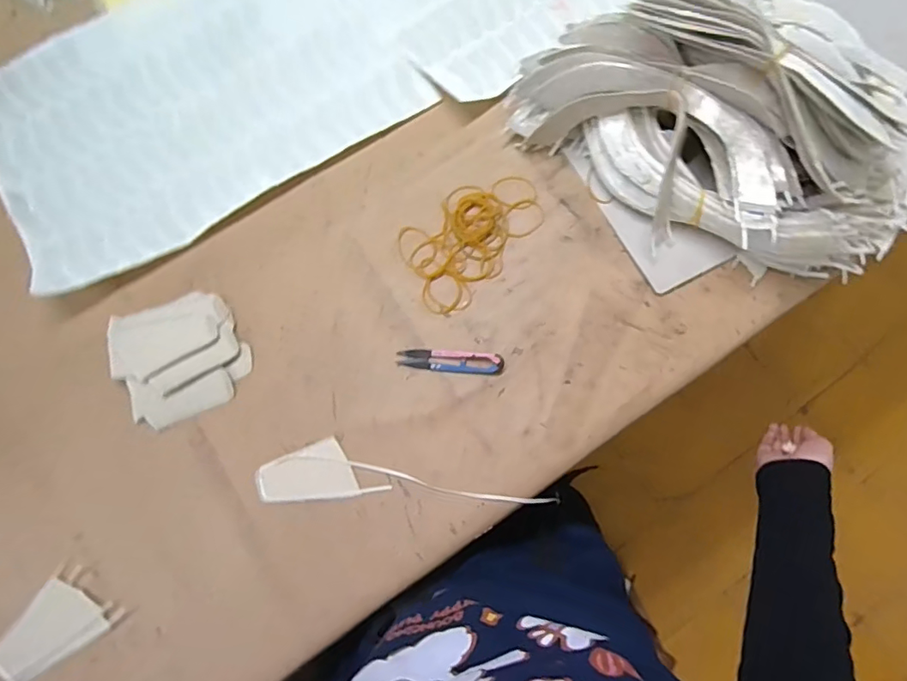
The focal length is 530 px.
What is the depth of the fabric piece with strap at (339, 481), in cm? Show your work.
Edge pixels: (258, 496), (554, 498)
True span ≈ 27.0 cm
Apparent span = √((554 − 258)² + (498 − 496)²) = 296 px
Depth = focal length × true span ÷ apparent span = 530 × 27.0 ÷ 296 = 48.3 cm
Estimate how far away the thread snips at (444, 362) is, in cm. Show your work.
Edge pixels: (397, 358), (503, 365)
True span ≈ 10.1 cm
Apparent span = √((503 − 397)² + (365 − 358)²) = 106 px
Depth = focal length × true span ÷ apparent span = 530 × 10.1 ÷ 106 = 50.5 cm
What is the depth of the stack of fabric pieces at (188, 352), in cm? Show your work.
Edge pixels: (111, 378), (236, 325)
True span ≈ 12.9 cm
Apparent span = √((236 − 111)² + (378 − 325)²) = 136 px
Depth = focal length × true span ÷ apparent span = 530 × 12.9 ÷ 136 = 50.3 cm
